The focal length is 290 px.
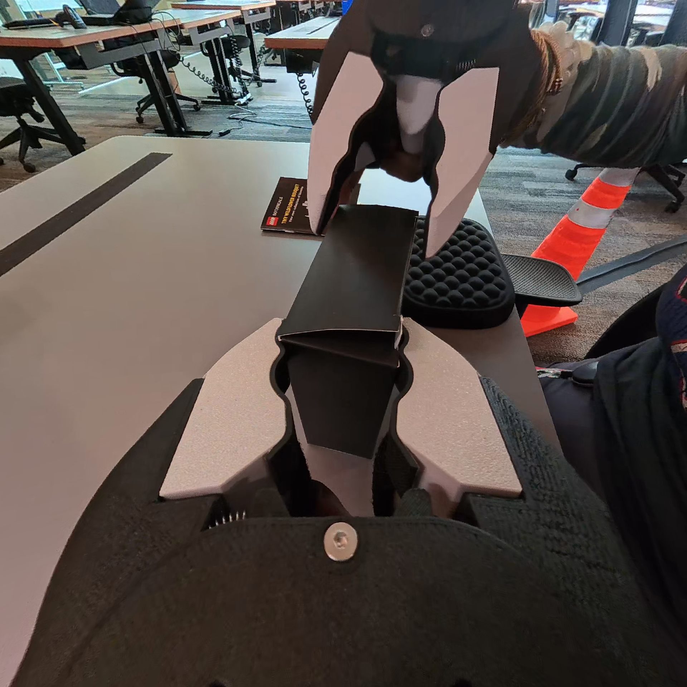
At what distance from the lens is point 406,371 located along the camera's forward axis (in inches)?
3.79

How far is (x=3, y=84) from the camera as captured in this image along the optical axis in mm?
2018

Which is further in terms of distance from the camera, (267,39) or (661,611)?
(267,39)

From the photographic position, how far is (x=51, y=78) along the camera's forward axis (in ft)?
13.18

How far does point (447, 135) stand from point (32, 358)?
0.36 metres

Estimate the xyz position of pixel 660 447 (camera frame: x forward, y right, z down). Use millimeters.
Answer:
(175, 192, 63)

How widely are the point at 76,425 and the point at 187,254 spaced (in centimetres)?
21.9

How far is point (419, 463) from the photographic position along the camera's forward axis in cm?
6.7

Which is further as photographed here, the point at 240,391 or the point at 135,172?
the point at 135,172

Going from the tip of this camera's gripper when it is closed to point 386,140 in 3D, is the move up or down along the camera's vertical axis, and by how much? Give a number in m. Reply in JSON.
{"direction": "up", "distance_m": 0.126}

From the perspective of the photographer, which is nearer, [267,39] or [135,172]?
[135,172]

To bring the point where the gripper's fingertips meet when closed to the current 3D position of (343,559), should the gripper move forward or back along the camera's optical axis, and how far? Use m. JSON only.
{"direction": "back", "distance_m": 0.092}

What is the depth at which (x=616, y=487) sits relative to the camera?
18.9 centimetres

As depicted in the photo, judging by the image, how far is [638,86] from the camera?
0.22 metres

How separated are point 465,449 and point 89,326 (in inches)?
13.60

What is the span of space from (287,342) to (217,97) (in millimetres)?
4879

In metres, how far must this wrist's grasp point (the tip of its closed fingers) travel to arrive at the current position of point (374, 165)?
0.14

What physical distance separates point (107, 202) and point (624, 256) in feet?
7.16

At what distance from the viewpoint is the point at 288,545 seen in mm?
49

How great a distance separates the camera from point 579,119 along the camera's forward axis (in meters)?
0.23

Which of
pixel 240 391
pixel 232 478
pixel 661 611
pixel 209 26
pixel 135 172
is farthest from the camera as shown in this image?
pixel 209 26

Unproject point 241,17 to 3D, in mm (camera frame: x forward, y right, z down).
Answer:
(3082, -1092, -3487)

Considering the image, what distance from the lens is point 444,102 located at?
0.14m

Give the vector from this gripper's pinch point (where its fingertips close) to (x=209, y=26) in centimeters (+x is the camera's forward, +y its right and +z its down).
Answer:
(248.9, -122.0, -288.4)

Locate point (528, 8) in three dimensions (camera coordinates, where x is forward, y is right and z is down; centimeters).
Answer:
(13.7, 8.8, -15.9)

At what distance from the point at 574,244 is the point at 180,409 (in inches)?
50.43

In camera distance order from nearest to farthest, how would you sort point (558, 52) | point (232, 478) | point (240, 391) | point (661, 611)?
point (232, 478) → point (240, 391) → point (661, 611) → point (558, 52)
